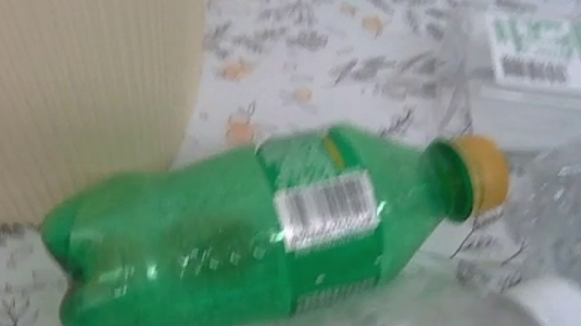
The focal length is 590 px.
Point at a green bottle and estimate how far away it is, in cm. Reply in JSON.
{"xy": [251, 235], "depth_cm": 17.5}
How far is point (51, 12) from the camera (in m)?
0.167
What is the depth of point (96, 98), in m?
0.198
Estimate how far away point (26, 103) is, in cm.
19.0
